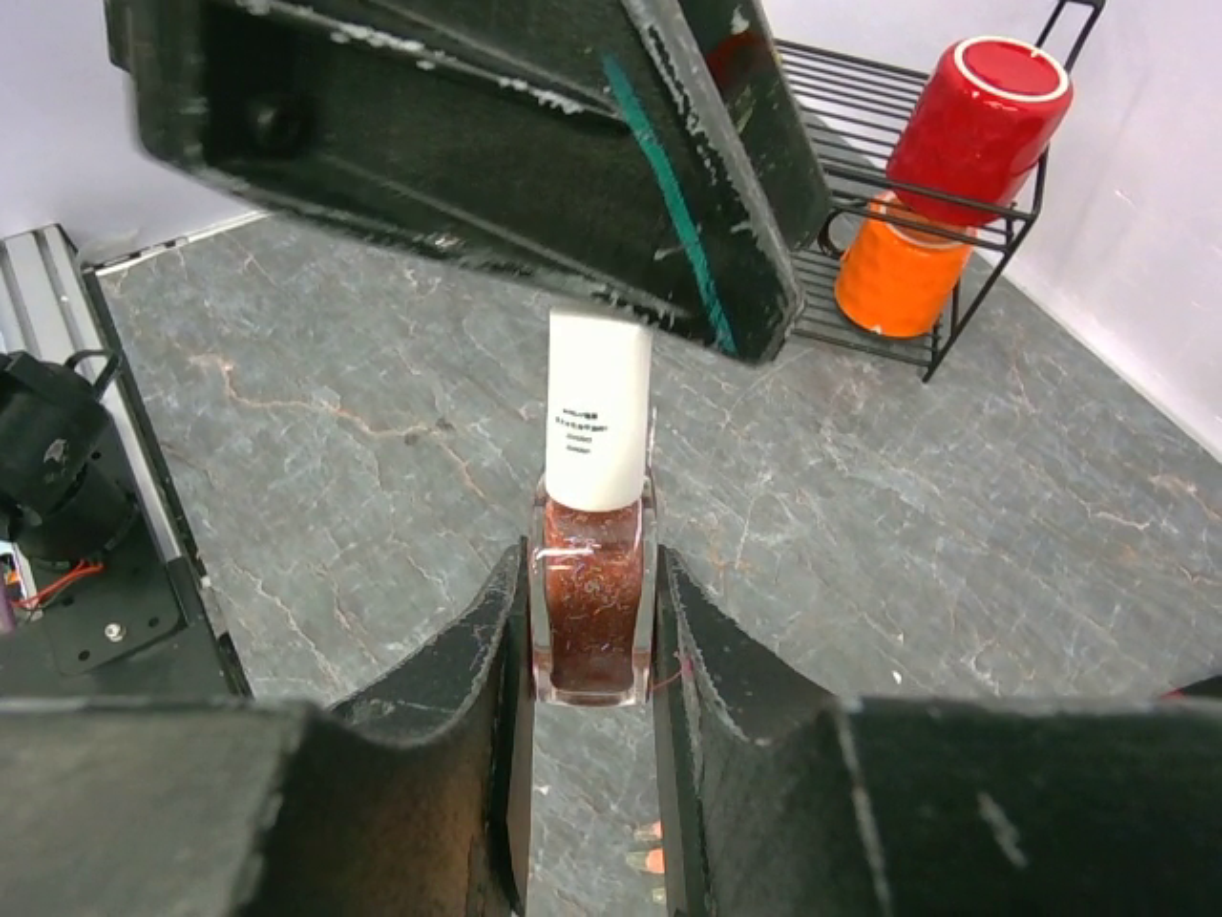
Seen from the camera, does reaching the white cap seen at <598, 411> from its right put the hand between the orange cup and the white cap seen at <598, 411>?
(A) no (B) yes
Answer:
B
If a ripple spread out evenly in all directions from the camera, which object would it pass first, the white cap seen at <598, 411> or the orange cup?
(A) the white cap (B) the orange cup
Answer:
A
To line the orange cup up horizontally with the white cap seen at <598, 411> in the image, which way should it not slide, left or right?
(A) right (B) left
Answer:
A
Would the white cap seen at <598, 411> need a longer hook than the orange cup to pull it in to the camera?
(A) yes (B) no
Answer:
B
